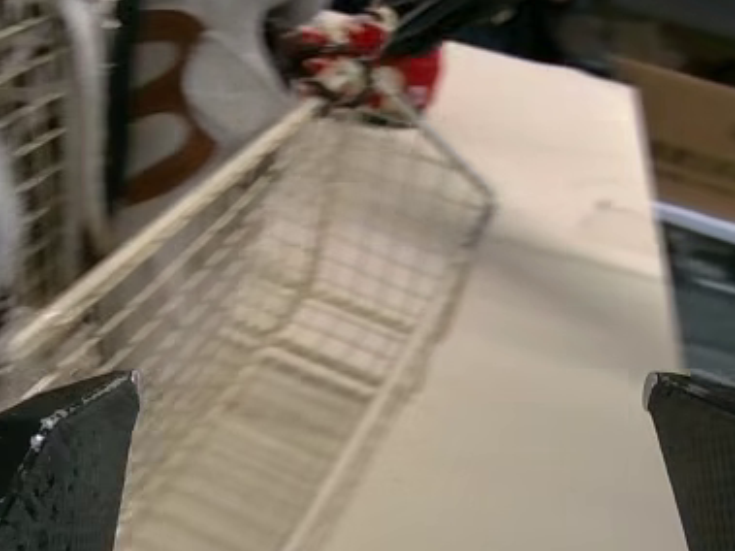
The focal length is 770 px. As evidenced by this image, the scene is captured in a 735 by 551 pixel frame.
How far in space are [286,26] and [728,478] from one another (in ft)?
0.64

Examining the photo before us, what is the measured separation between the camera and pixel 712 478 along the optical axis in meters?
0.09

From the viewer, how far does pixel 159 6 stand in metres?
0.23

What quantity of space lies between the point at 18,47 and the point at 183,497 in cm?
15.9

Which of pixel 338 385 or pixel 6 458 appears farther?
pixel 338 385

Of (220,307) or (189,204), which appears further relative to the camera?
(220,307)

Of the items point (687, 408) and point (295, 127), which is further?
point (295, 127)

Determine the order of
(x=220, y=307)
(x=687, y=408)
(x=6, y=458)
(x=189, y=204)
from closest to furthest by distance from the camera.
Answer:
(x=6, y=458), (x=687, y=408), (x=189, y=204), (x=220, y=307)

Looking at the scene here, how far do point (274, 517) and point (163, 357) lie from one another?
71mm

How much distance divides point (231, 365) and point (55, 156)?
13.6 cm

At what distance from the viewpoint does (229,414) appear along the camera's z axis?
12.26 inches

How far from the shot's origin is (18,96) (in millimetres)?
210

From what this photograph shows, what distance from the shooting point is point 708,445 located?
0.09 metres

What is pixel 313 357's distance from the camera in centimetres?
34.9

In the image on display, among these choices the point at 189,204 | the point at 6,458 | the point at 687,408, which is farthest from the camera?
the point at 189,204

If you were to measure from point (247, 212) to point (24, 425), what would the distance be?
0.19 m

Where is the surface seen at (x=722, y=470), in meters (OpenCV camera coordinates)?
(0.038, 0.021, 0.084)

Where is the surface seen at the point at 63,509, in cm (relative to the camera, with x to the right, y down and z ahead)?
(-2.9, 2.2, 7.1)

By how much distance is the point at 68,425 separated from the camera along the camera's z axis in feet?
0.24

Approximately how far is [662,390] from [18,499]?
0.257ft

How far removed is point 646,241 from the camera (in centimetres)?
51.3

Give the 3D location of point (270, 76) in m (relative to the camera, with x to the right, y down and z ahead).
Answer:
(-0.029, -0.058, 0.230)

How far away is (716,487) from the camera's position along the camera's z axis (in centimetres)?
8.5
